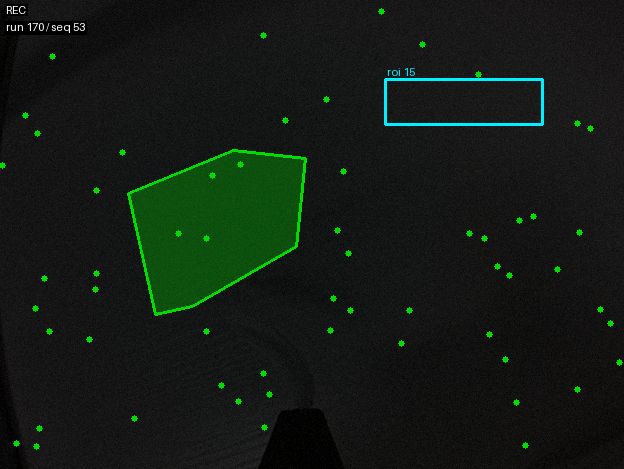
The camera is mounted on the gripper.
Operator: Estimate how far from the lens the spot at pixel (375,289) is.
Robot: That's 16.0 centimeters.
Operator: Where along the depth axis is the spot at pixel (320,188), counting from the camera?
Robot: The depth is 17.8 centimeters.
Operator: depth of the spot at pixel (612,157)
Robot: It's about 15.5 centimeters away.
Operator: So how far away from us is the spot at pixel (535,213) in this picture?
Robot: I'd say 15.6 centimeters.
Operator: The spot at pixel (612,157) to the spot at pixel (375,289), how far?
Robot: Close to 13.8 centimeters.
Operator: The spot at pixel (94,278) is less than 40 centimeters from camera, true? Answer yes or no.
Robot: Yes.
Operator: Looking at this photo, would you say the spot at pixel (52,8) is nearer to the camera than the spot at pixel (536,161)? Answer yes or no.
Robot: No.
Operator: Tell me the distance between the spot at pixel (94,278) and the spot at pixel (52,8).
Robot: Just about 31.8 centimeters.
